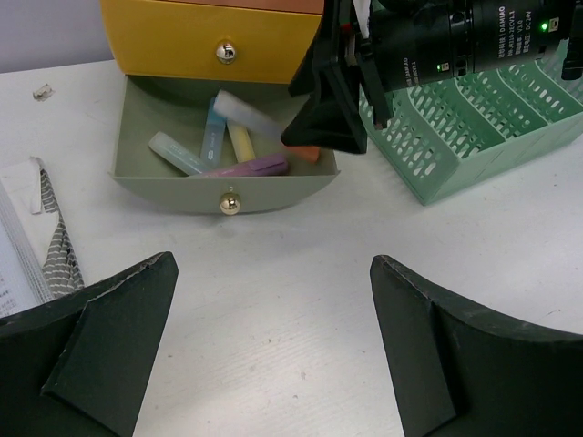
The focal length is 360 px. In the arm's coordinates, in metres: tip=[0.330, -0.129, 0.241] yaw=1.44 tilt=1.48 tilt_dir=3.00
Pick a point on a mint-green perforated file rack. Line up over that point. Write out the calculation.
Mint-green perforated file rack: pixel (474, 127)
Going straight down, the gripper lands at: (243, 371)
Offset right in the image ≈ 0.265 m
Offset up in the image ≈ 0.282 m
Image right, in the arm's axes = (cos(yaw), sin(yaw)) = (cos(1.44), sin(1.44)) = (0.130, 0.991)
Image up, in the arm's axes = (-sin(yaw), cos(yaw)) = (-0.991, 0.130)
Move = offset right * image right + offset up * image up = 0.265 * (0.130, 0.991) + 0.282 * (-0.991, 0.130) = (-0.245, 0.299) m
Target = tip + move = (0.330, -0.129) + (-0.245, 0.299) = (0.085, 0.170) m
Distance to move = sqrt((-0.245)^2 + 0.299^2) = 0.387 m
Lined up before moving (within 0.02 m)? 0.387 >= 0.02, so no
